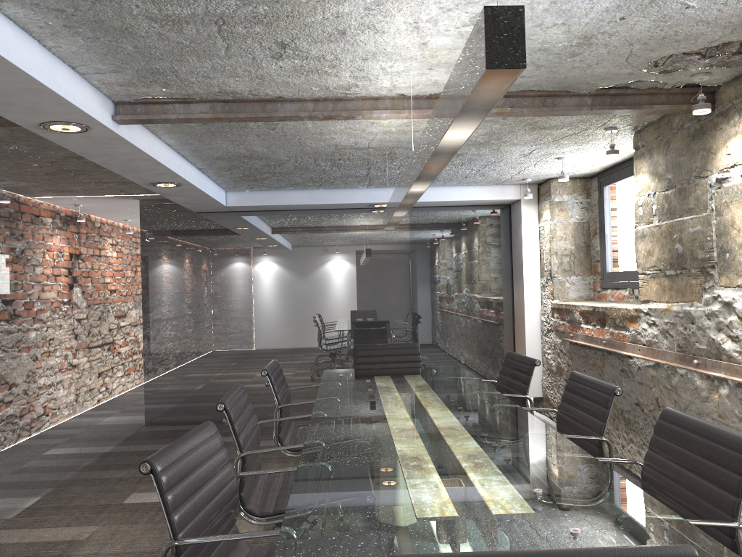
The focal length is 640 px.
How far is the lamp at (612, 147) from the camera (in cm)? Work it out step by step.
Edges: (610, 126), (612, 154)
True size ≈ 17.1 cm
Size in pixels = sqrt((612 - 610)^2 + (154 - 126)^2) = 28 px
Distance from the camera = focal length * true size / size in pixels = 640 * 17.1 / 28 = 390.9 cm
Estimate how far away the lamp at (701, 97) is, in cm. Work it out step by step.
Edges: (702, 72), (702, 115)
True size ≈ 19.5 cm
Size in pixels = 115 - 72 = 43 px
Distance from the camera = focal length * true size / size in pixels = 640 * 19.5 / 43 = 290.2 cm
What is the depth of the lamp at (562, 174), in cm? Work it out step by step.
Edges: (563, 156), (563, 182)
True size ≈ 18.8 cm
Size in pixels = 182 - 156 = 26 px
Distance from the camera = focal length * true size / size in pixels = 640 * 18.8 / 26 = 462.8 cm
